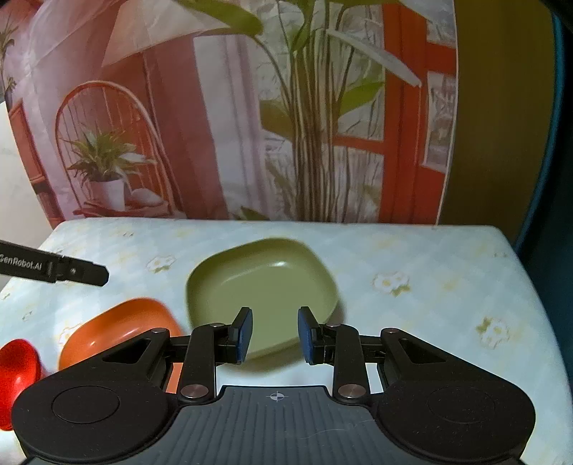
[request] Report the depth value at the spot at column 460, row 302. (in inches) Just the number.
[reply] 9.8
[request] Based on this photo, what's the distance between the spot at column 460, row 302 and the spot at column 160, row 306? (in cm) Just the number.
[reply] 33.0
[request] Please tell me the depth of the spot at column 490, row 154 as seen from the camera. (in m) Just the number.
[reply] 0.301
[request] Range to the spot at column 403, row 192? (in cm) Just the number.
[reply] 38.8
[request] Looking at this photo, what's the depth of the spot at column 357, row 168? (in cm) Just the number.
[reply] 38.5
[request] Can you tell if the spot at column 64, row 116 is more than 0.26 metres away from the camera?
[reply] Yes.
